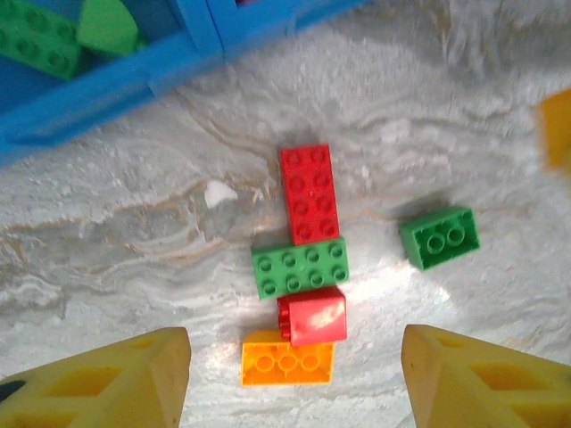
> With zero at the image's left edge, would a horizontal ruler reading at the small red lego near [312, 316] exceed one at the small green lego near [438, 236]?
No
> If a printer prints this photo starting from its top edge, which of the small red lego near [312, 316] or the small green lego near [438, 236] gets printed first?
The small green lego
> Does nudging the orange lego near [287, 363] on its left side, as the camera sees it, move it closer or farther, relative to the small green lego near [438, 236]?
Closer
